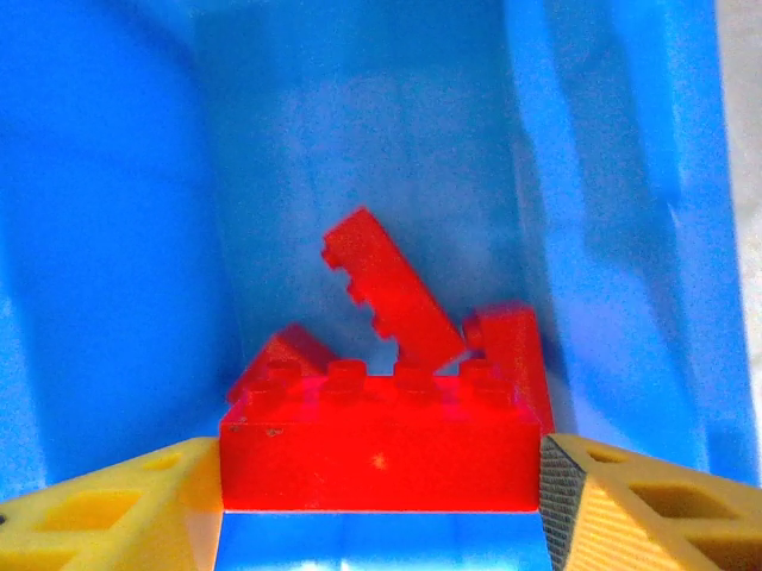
Going by the photo, to move the red lego seen at 361,249 to where the bin seen at 532,143 is, would you go right or left? right
Hey, quick question: would the red lego seen at 361,249 be too wide for the gripper if the fingers open to 47 millimetres? Reply YES or NO. NO
What vertical direction in the picture is the bin seen at 532,143 from the red lego seen at 361,249, up or down? up
